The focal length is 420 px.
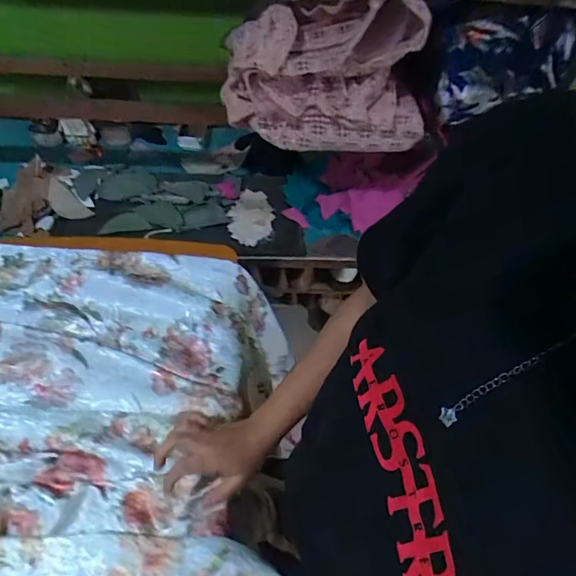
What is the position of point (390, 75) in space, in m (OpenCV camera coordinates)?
(0.171, -0.353, 0.701)

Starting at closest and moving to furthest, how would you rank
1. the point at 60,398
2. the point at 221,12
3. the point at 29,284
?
the point at 60,398 → the point at 29,284 → the point at 221,12

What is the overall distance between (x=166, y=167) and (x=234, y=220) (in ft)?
0.79

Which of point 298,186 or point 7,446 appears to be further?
point 298,186

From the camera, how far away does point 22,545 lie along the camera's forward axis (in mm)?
458

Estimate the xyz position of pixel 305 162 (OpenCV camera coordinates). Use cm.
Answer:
(4.1, -30.0, 100.6)

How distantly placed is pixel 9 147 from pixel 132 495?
92.4 centimetres

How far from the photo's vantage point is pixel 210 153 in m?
1.05

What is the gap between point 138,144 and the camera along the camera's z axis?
1.06 metres

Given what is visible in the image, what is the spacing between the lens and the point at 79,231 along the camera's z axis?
91.4 cm

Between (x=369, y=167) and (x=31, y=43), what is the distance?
0.86 metres

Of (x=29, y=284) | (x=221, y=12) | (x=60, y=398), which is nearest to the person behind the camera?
(x=60, y=398)

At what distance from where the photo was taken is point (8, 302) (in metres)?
0.65

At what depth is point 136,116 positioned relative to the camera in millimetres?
750

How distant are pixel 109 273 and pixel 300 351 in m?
0.84

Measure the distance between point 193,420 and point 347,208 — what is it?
619mm

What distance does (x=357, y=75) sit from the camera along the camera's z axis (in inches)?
26.46

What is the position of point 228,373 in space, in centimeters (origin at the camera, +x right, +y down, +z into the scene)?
(-8.8, 12.7, 62.6)

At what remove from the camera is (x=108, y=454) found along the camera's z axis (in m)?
0.51

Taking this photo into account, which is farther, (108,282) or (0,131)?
(0,131)

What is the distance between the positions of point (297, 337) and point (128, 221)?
2.305 feet

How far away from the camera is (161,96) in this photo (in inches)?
41.88

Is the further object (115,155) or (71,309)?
(115,155)
